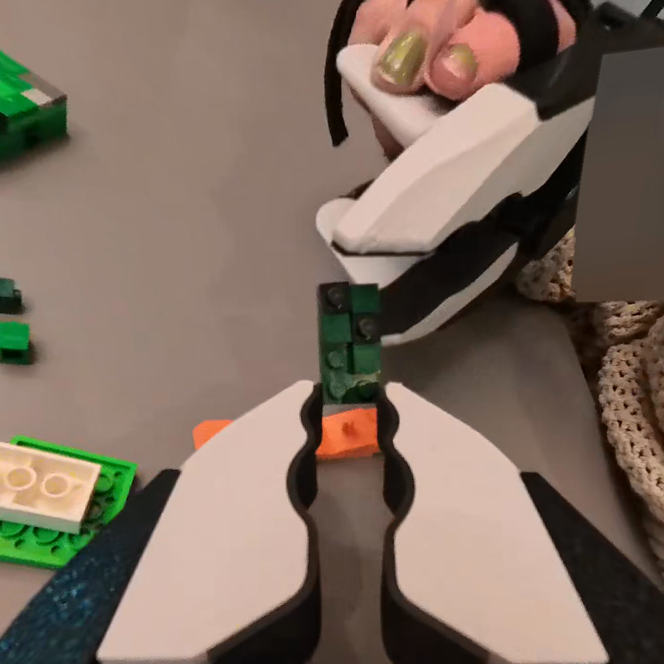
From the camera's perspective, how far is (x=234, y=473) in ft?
0.30

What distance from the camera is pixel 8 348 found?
15.0 centimetres

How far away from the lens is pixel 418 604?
63 mm

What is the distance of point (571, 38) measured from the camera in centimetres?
16.5

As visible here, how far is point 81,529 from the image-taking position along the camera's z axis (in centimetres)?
12.4

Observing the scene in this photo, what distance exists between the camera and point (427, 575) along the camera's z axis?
0.222 ft

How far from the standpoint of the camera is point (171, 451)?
156mm

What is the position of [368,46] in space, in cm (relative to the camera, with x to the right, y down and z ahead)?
(1.1, -7.5, 15.2)

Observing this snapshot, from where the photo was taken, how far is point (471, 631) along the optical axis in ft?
0.19

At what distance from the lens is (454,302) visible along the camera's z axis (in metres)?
0.17
